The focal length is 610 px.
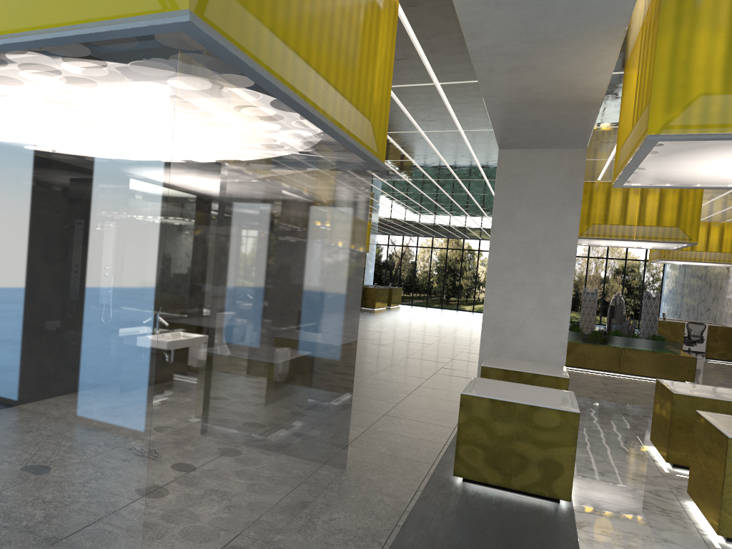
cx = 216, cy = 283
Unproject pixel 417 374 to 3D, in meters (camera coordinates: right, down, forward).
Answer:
(5.17, 2.36, 15.80)

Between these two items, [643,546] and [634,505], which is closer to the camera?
[643,546]

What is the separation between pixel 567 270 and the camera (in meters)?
12.3

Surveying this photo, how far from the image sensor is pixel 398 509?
6.65 meters

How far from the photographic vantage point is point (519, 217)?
41.7 ft

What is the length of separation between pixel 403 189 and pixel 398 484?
718 inches

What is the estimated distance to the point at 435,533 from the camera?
6.10 m

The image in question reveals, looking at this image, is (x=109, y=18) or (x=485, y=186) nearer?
(x=109, y=18)

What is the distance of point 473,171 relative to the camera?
18.8m

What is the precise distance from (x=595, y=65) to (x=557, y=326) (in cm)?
635

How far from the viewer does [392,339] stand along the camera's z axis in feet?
78.7

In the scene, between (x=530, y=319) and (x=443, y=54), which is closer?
(x=443, y=54)

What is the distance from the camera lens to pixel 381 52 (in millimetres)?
7122

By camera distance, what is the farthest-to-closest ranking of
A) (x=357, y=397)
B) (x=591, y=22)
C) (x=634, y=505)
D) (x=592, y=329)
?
(x=592, y=329), (x=357, y=397), (x=634, y=505), (x=591, y=22)

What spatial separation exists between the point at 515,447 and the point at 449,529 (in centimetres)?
169

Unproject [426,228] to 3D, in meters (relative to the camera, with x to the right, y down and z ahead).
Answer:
(14.46, -3.84, 42.24)

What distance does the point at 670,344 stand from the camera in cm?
1847

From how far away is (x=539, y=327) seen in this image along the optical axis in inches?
494

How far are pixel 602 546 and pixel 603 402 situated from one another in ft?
31.1

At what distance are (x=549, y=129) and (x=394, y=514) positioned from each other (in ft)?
26.1

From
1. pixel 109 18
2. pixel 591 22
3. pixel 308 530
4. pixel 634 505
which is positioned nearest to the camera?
pixel 109 18

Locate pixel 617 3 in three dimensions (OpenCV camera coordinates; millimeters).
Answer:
(3923, -2736, 5964)

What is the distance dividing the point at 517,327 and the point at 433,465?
5.75 m
